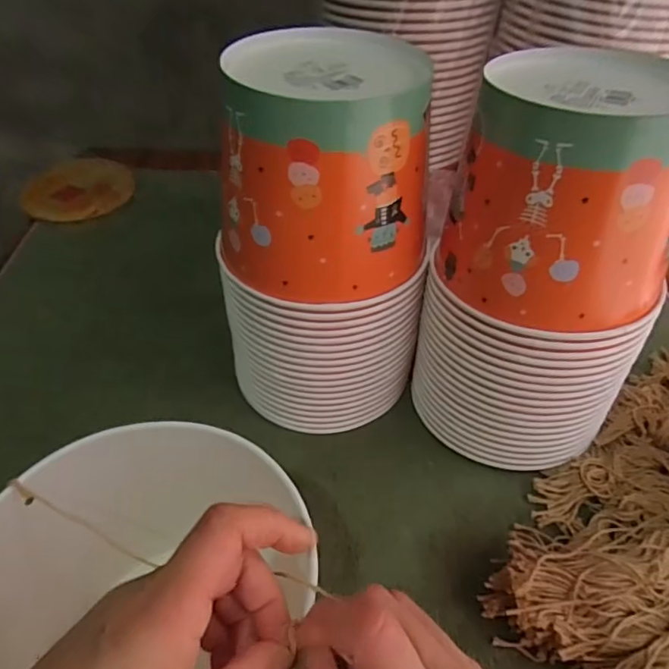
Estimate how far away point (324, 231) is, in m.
0.35
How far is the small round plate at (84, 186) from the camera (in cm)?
72.5
